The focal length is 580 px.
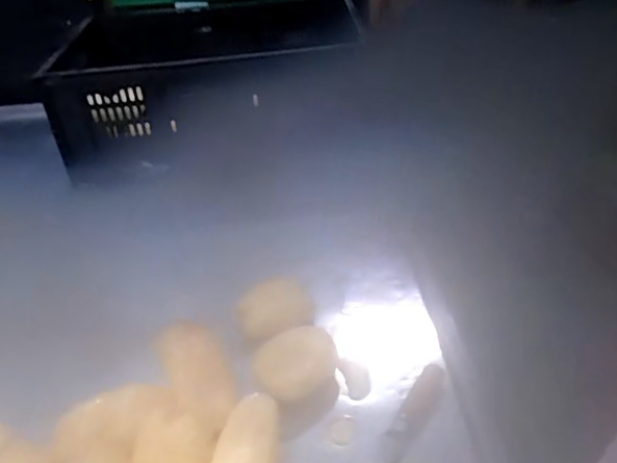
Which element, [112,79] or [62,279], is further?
[62,279]

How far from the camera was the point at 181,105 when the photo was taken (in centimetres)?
96.4

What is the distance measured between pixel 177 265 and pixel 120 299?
0.134 m

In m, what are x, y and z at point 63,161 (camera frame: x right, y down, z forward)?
(-0.425, -0.121, 1.015)

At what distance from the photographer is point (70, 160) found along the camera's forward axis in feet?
3.322

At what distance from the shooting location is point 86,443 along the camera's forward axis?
60.6 cm

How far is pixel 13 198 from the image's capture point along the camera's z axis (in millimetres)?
1052

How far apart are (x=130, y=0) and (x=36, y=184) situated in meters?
0.378

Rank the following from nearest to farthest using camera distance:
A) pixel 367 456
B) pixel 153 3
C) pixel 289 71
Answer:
pixel 367 456 → pixel 289 71 → pixel 153 3

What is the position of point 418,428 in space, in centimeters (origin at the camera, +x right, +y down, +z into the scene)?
(12.4, 22.2, 65.3)

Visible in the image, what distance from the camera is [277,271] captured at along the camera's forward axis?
44.15 inches

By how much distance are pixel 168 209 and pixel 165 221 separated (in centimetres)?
2.4

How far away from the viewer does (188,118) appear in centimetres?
97.5

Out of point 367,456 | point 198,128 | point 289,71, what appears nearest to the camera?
point 367,456

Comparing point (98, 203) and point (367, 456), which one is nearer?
point (367, 456)

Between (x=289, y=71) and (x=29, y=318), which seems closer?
(x=289, y=71)

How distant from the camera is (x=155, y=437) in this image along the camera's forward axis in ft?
1.924

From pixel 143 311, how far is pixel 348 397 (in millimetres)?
592

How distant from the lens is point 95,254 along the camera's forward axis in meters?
1.087

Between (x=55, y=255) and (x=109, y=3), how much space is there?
1.555 ft

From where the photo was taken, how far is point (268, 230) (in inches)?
42.81

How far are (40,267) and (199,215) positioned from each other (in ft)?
1.029

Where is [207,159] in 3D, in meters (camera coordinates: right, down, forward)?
(-0.176, -0.125, 1.021)
